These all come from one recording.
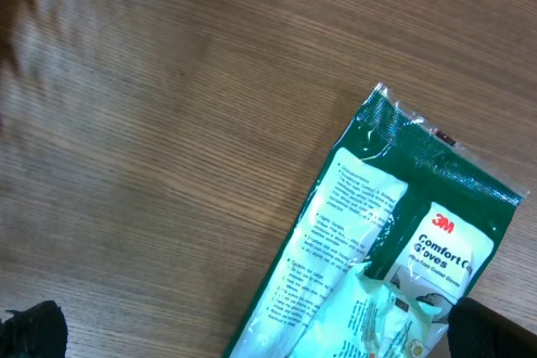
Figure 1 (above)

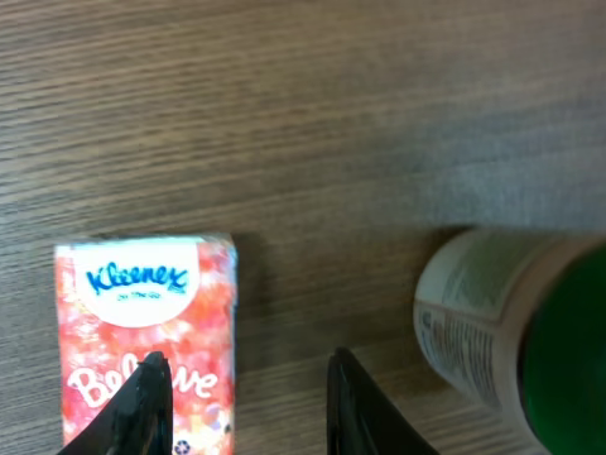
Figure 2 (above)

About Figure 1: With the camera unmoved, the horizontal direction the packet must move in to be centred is left.
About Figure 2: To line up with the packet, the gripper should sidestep left.
